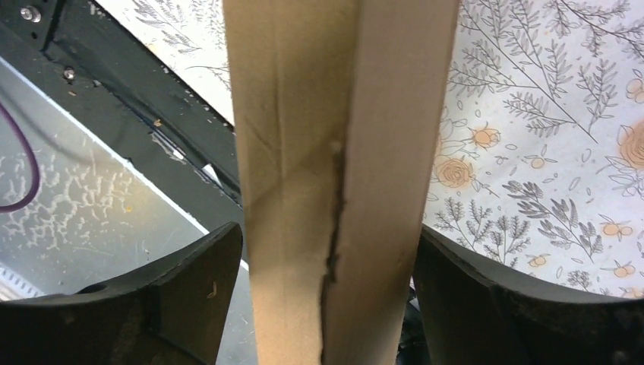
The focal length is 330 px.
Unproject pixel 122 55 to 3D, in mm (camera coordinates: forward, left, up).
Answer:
(305, 190, 122)

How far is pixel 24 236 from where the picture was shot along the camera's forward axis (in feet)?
1.512

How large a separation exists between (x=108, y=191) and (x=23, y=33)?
171 mm

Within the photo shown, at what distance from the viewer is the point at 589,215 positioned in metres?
0.274

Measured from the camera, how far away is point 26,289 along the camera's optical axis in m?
0.522

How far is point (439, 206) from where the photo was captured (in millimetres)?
301

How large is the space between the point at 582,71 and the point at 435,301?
22.5 centimetres

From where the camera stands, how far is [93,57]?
31.2 cm

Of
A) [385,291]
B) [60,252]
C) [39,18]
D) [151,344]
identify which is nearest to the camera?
[151,344]

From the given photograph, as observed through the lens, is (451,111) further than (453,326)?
Yes

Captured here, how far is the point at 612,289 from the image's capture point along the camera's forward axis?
0.299 metres

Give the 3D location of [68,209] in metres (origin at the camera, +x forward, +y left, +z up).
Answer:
(0.414, 0.327, -0.030)

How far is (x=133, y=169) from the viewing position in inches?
14.23

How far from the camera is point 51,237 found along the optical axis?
44.9 centimetres

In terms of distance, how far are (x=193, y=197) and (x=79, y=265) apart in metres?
0.251

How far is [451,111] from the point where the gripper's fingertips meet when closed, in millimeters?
171

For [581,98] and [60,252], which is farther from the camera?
[60,252]

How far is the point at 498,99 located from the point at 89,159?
0.419 meters

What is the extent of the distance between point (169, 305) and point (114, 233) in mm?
406

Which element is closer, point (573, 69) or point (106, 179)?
point (573, 69)

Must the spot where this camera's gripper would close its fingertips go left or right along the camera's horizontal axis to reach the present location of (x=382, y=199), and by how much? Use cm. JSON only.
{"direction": "right", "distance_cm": 1.8}

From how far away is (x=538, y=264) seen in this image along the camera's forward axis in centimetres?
30.5

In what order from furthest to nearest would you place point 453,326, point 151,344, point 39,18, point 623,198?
point 39,18 > point 623,198 > point 453,326 > point 151,344

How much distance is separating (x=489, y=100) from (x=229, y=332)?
423 mm

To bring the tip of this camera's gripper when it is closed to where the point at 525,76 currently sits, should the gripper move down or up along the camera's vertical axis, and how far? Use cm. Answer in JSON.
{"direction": "up", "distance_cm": 9.9}

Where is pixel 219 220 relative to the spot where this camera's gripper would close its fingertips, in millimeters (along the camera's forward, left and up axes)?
(214, 116, -20)

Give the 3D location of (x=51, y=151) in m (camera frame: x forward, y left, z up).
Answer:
(0.378, 0.319, 0.040)
